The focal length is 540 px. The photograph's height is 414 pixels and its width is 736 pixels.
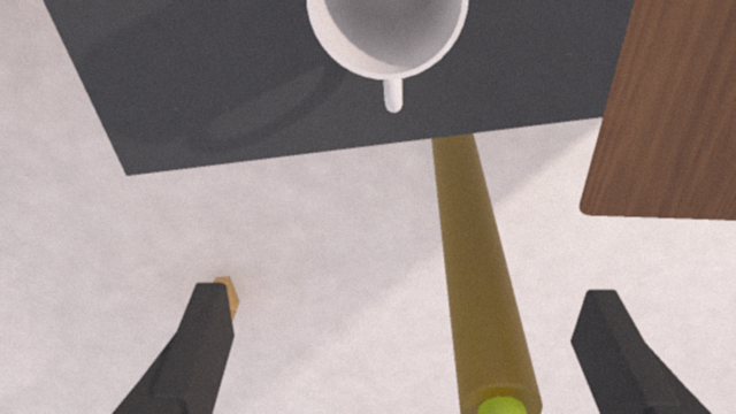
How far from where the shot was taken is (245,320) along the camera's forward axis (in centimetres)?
174.0

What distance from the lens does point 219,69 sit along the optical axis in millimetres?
408

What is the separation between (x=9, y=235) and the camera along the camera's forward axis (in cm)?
158.9

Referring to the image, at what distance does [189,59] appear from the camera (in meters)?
0.41

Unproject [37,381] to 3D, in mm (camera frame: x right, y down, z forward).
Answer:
(-1216, 641, 1973)

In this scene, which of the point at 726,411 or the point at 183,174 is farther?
the point at 726,411

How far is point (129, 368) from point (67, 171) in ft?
2.65

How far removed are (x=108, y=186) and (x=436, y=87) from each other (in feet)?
4.31

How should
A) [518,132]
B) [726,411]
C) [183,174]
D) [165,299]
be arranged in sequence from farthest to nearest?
[726,411], [165,299], [183,174], [518,132]

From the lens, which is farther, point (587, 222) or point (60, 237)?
point (60, 237)

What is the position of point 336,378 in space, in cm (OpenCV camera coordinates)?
(-11.1, 60.3, 188.1)

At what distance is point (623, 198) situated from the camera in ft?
1.49

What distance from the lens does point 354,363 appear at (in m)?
1.83

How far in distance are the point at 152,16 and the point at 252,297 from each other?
137.5cm

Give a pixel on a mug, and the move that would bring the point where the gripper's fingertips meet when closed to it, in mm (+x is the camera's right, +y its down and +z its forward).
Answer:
(388, 36), offset (4, -136, 221)

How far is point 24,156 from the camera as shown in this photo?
1.43 meters

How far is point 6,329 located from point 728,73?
2130 millimetres

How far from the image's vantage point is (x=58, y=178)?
4.816 feet
